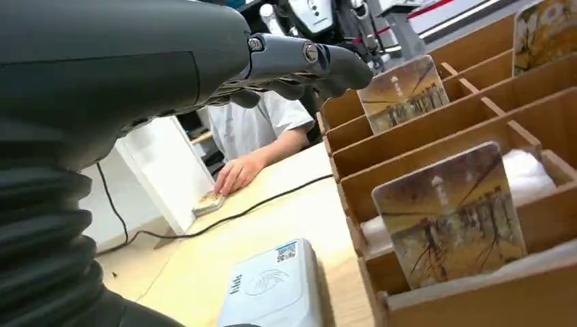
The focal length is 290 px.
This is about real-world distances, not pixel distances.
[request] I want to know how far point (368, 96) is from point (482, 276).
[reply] 4.9 inches
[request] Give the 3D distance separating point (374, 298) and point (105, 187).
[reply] 27.0 inches
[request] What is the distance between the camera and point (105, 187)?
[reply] 25.1 inches
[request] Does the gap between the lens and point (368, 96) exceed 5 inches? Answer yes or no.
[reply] yes
